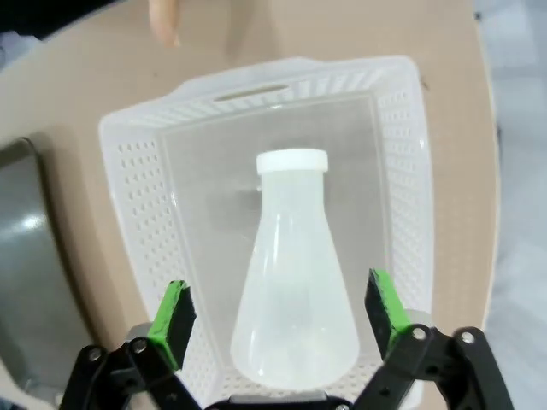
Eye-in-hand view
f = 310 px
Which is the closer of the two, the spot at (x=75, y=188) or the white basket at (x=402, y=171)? the white basket at (x=402, y=171)
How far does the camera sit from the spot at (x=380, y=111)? 234 millimetres
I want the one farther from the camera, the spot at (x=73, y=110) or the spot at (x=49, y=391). the spot at (x=49, y=391)
